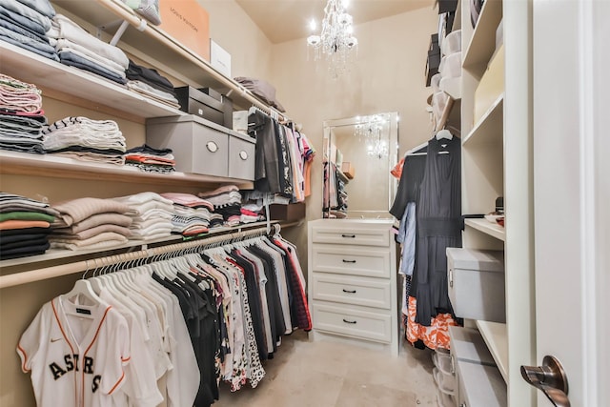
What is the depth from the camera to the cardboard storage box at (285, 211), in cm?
256.4
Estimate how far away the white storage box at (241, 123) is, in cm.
212.1
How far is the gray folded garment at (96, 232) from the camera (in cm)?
106.8
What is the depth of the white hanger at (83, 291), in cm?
107.6
